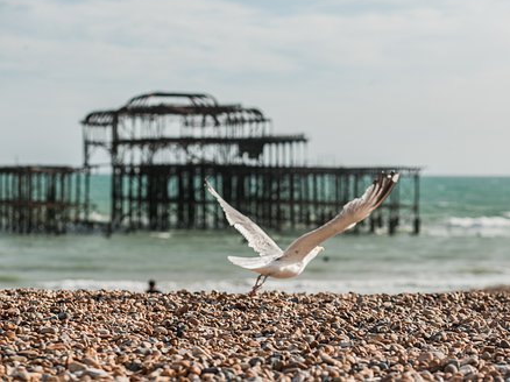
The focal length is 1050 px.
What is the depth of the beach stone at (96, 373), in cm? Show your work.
Endpoints: (84, 371), (109, 376)
Physical size: about 19.1 cm
Size in pixels = sqrt((109 - 84)^2 + (376 - 371)^2) = 25 px
Depth = focal length * physical size / size in pixels = 1050 * 19.1 / 25 = 802.2 cm
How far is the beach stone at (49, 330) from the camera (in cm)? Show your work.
Endpoints: (38, 330), (58, 330)
Physical size: about 18.4 cm
Size in pixels = 58 - 38 = 20 px
Depth = focal length * physical size / size in pixels = 1050 * 18.4 / 20 = 966.0 cm
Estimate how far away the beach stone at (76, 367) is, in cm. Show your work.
Endpoints: (67, 367), (86, 367)
Physical size: about 15.1 cm
Size in pixels = 86 - 67 = 19 px
Depth = focal length * physical size / size in pixels = 1050 * 15.1 / 19 = 834.5 cm
